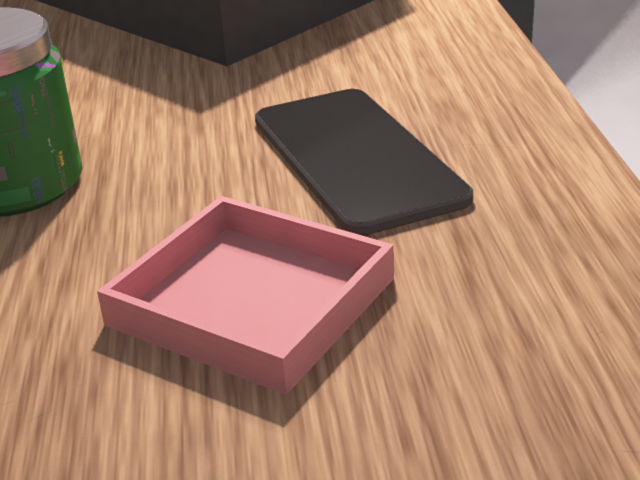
<question>Which of these is closer to the viewer: the tray at <249, 291> or the phone at <362, 162>?
(A) the phone
(B) the tray</question>
<answer>B</answer>
<question>What is the distance between the camera and the spot at pixel <599, 200>?
(A) 265 millimeters
(B) 558 millimeters
(C) 126 millimeters</question>
<answer>B</answer>
<question>Measure the straight-line distance from the spot at pixel <336, 177> to the spot at pixel <20, 41>.
(A) 185 millimeters
(B) 107 millimeters</question>
<answer>A</answer>
